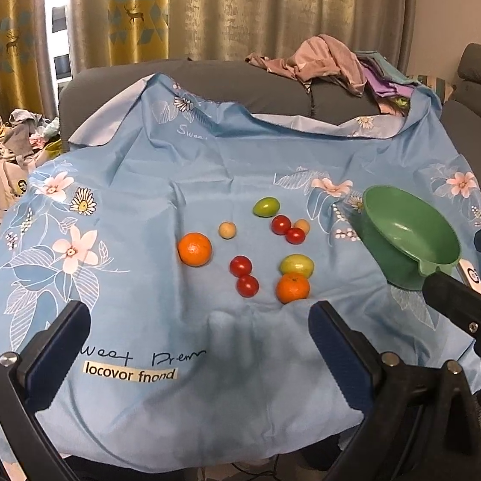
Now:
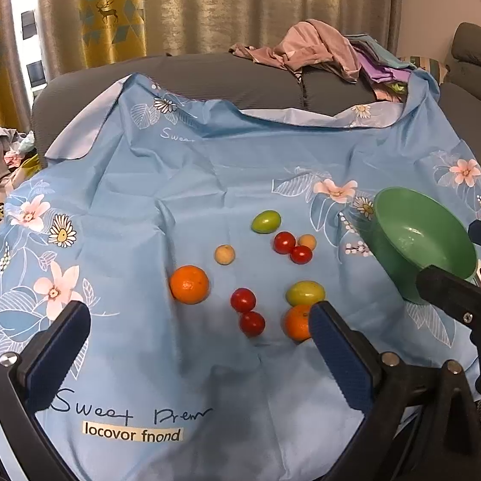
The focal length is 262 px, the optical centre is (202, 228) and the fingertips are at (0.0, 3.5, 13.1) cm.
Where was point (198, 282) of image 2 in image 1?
[203, 246]
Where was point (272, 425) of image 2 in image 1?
[259, 376]
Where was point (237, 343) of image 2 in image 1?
[232, 300]
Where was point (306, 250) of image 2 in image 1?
[300, 232]
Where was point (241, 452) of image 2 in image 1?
[228, 399]
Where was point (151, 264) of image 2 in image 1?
[162, 233]
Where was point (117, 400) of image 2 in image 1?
[119, 343]
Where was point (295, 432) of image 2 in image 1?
[281, 387]
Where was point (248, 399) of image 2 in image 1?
[238, 347]
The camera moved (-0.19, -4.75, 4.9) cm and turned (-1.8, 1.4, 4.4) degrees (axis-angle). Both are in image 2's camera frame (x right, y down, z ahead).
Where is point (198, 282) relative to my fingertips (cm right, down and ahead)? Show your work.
Match in image 1: (203, 246)
Lens distortion: small
Without the rotation = (203, 246) rotated by (1.8, -1.4, -4.4) degrees = (198, 238)
Parallax in y = 238 - 282 = -44 px
Pixels from centre = 238 - 228 = 10 px
Depth = (focal length · move down - pixels from centre · move ahead) / parallax = (262 · (-4.75) - 10 · 4.9) / (-44) = (-1244.5 - 49) / (-44) = -1293.5 / (-44) = 29.4 cm
Right of the camera = (x - centre x) · depth / focal length = (198 - 202) · 29.4 / 262 = -0.4 cm
Down from the camera = (y - centre y) · depth / focal length = (282 - 228) · 29.4 / 262 = 6.1 cm
Offset = (right, down, depth) - fingertips = (-0.4, 6.1, 29.4) - (0.0, 3.5, 13.1) = (-0.4, 2.6, 16.3) cm
If I closed now, would that point be between the fingertips? no
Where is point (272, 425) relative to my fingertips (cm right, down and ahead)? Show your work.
Match in image 1: (259, 376)
Lens distortion: too large to triangulate
Depth ≈ 18.8 cm
Right of the camera ≈ 6.5 cm
Down from the camera ≈ 18.4 cm
Offset = (right, down, depth) - fingertips = (6.5, 18.4, 18.8) - (0.0, 3.5, 13.1) = (6.5, 14.9, 5.7) cm
If I closed now, would that point be between the fingertips? no
